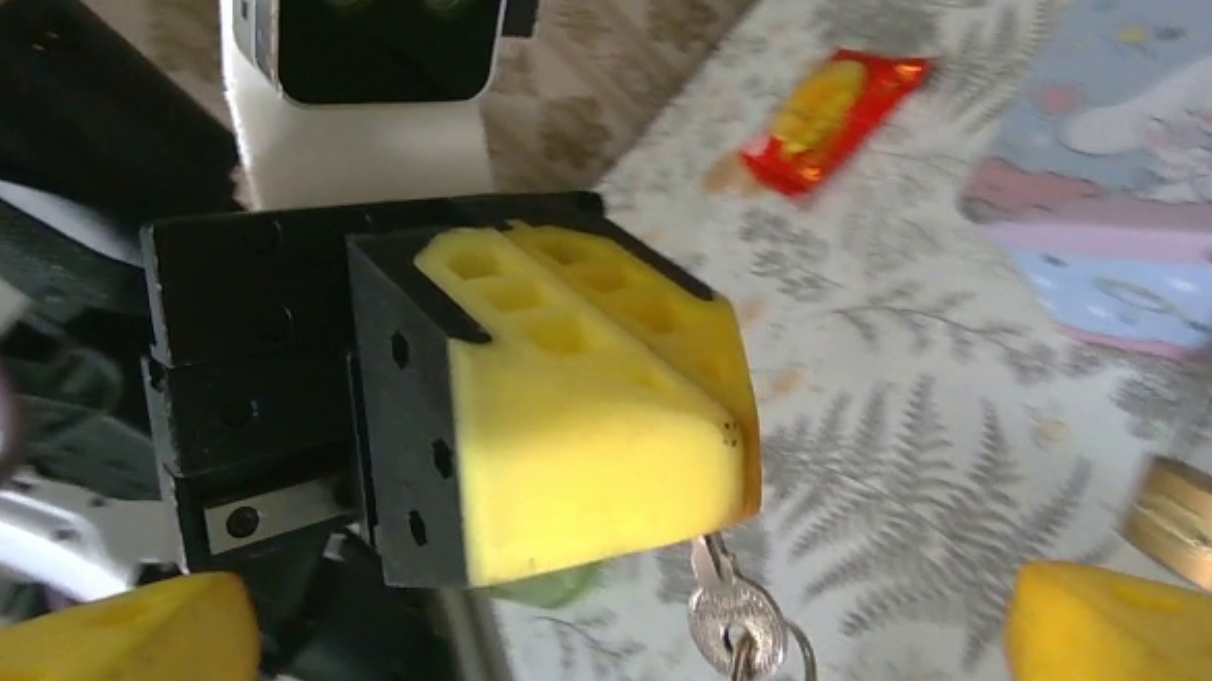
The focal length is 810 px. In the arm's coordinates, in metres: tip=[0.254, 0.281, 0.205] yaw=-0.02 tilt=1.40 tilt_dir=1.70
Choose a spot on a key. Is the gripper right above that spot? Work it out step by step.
Key: at (723, 594)
Spot straight below the gripper: (737, 672)
Gap right in the picture ~ 0.002 m
Gap up in the picture ~ 0.009 m
Picture right, in the arm's axes = (cos(yaw), sin(yaw)) = (cos(-0.02), sin(-0.02)) = (1.000, -0.020)
Picture up, in the arm's axes = (-sin(yaw), cos(yaw)) = (0.020, 1.000)
Move = gap right * picture right + gap up * picture up = 0.002 * (1.000, -0.020) + 0.009 * (0.020, 1.000) = (0.002, 0.009) m
Target = tip + move = (0.254, 0.281) + (0.002, 0.009) = (0.256, 0.290) m
Distance to move = sqrt(0.002**2 + 0.009**2) = 0.009 m
Lined up (within 0.02 m)? 0.009 < 0.02, so yes
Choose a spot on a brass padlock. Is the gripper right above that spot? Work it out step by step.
Brass padlock: at (1190, 520)
Spot straight below the gripper: (737, 672)
Gap right in the picture ~ 0.051 m
Gap up in the picture ~ 0.080 m
Picture right, in the arm's axes = (cos(yaw), sin(yaw)) = (cos(-0.02), sin(-0.02)) = (1.000, -0.020)
Picture up, in the arm's axes = (-sin(yaw), cos(yaw)) = (0.020, 1.000)
Move = gap right * picture right + gap up * picture up = 0.051 * (1.000, -0.020) + 0.080 * (0.020, 1.000) = (0.053, 0.079) m
Target = tip + move = (0.254, 0.281) + (0.053, 0.079) = (0.307, 0.360) m
Distance to move = sqrt(0.053**2 + 0.079**2) = 0.095 m
Lined up (within 0.02 m)? 0.095 >= 0.02, so no
